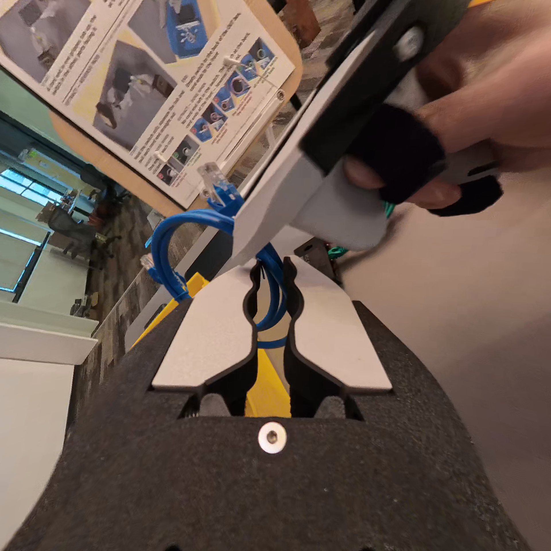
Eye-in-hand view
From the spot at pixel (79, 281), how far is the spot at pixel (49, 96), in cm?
483.7
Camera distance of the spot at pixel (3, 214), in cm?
421.6
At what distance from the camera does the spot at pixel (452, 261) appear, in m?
0.259
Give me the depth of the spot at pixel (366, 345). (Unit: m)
0.075
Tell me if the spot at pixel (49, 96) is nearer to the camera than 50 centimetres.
Yes.
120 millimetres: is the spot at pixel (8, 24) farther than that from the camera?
Yes.
